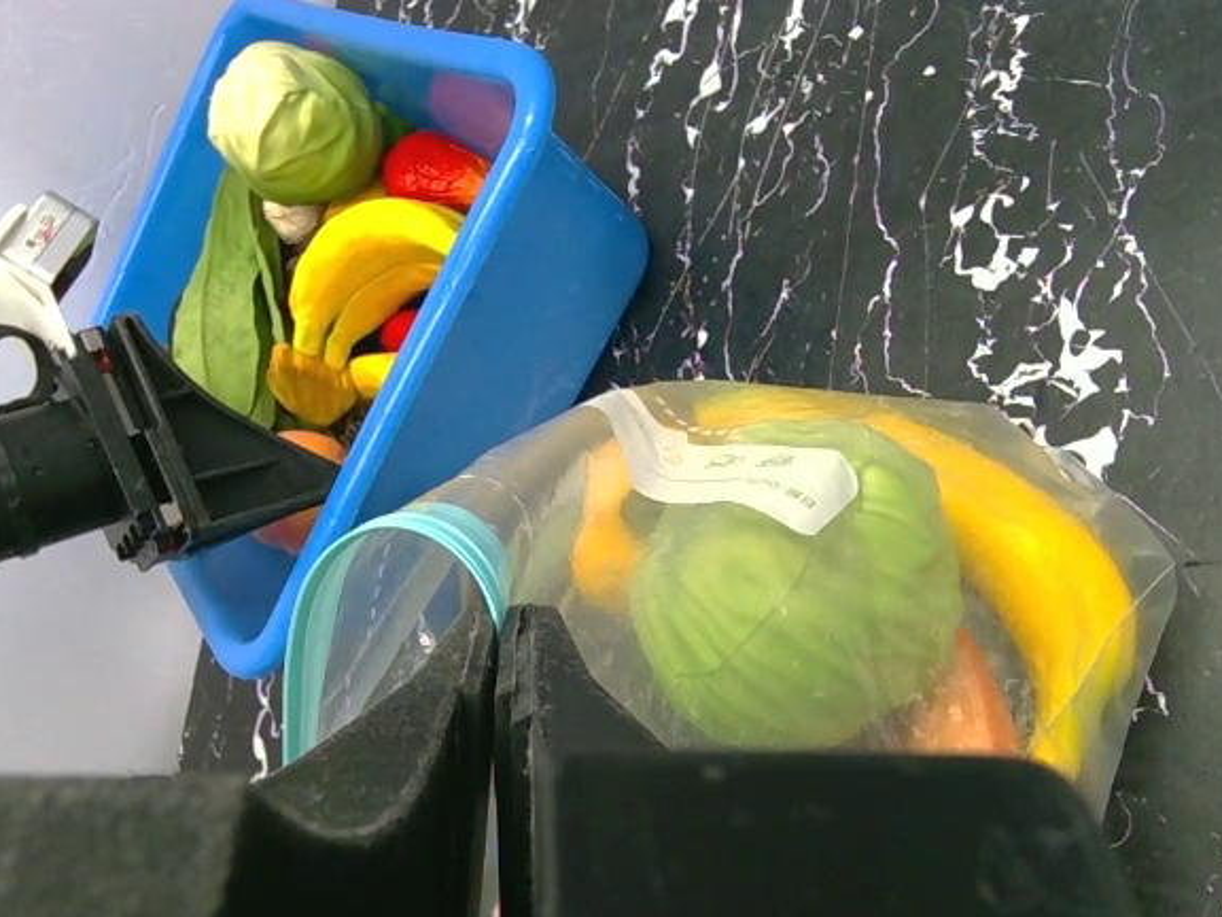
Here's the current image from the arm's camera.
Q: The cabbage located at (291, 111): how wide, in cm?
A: 9.9 cm
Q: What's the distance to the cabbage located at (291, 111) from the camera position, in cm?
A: 50.5 cm
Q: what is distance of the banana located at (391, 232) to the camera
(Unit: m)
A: 0.484 m
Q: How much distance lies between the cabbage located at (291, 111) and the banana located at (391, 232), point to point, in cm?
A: 9.7 cm
